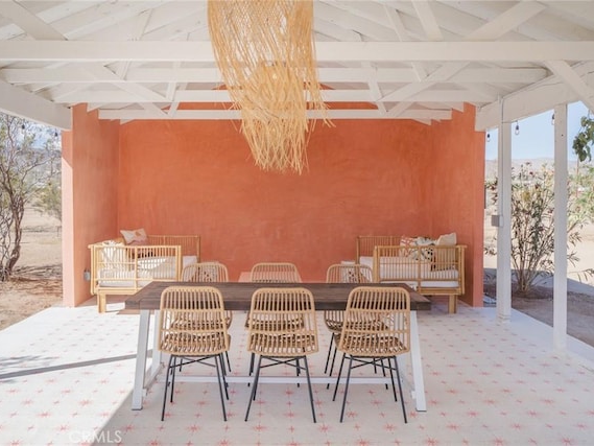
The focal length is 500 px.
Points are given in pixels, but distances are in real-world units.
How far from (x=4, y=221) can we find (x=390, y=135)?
703cm

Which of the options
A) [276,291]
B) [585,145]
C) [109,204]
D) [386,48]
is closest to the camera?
[276,291]

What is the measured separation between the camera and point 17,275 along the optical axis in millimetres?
9535

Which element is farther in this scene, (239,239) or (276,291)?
(239,239)

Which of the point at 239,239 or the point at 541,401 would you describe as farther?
the point at 239,239

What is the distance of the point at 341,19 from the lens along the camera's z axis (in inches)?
226

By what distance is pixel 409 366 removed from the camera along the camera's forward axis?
481 centimetres

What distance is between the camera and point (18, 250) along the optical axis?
906 cm

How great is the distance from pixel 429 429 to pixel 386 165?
633 cm

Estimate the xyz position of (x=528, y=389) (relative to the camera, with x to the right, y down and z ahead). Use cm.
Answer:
(189, 135, 412)

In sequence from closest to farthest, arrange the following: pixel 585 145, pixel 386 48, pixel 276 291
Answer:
pixel 276 291 → pixel 386 48 → pixel 585 145

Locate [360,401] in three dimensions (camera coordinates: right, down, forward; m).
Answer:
(0.48, 1.34, 3.80)

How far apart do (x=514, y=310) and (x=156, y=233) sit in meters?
6.02

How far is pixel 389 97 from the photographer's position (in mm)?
6295

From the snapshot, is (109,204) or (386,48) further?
(109,204)

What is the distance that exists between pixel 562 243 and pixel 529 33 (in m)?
2.08

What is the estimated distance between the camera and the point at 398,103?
7.65 m

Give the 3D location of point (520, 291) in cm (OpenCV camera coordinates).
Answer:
(368, 113, 832)

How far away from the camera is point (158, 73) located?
17.8ft

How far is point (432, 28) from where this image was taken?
390cm

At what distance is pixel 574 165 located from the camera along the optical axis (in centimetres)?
864

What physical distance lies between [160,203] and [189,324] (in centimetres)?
575

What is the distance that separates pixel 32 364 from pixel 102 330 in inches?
49.1
